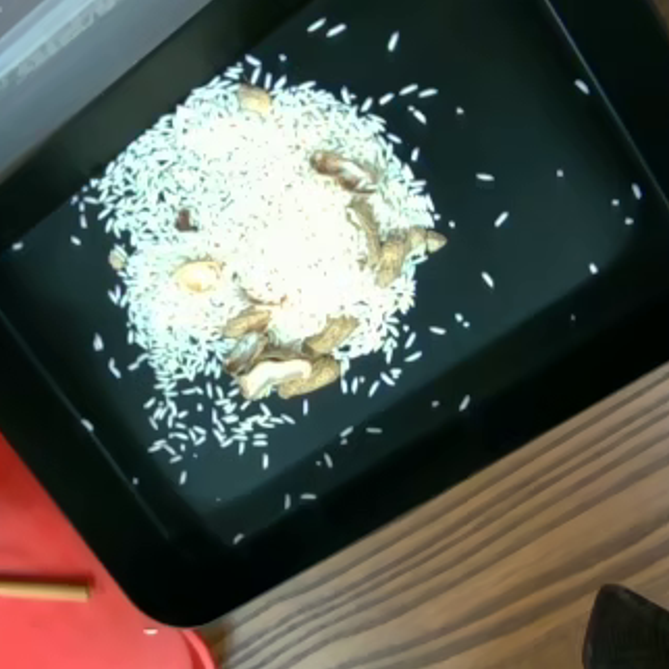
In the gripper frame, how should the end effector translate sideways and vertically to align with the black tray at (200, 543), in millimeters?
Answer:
29 mm to the left and 130 mm down
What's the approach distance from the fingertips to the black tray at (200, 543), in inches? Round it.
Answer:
~7 in
